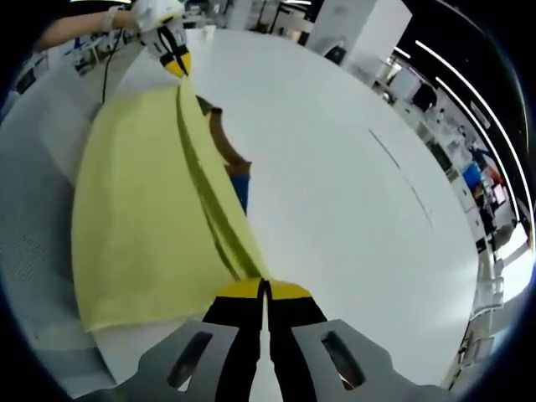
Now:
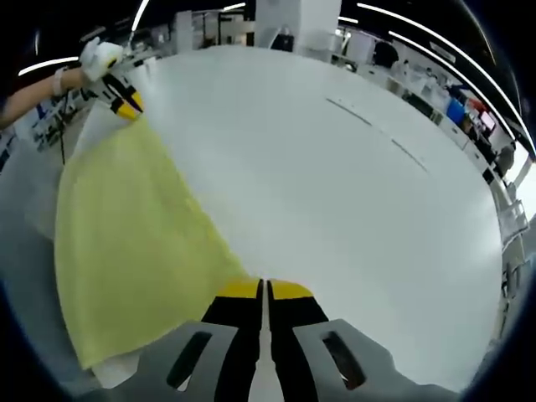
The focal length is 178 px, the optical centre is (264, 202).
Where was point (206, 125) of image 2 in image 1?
[262, 114]
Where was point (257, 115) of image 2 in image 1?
[307, 122]
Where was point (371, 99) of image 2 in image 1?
[399, 136]
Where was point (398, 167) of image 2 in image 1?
[406, 206]
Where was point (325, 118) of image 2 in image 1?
[360, 144]
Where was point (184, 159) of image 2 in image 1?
[242, 140]
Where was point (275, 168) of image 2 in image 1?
[319, 176]
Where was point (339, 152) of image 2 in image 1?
[367, 178]
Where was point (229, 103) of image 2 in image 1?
[283, 100]
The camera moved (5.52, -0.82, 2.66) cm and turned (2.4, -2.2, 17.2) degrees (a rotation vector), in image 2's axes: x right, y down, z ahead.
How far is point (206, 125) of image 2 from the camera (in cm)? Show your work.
Match in image 1: (262, 114)
Lens distortion: too large to triangulate
Depth by eye ≈ 24.3 cm
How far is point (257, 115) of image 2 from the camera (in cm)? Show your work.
Match in image 1: (307, 122)
Lens distortion: too large to triangulate
Depth by eye ≈ 26.3 cm
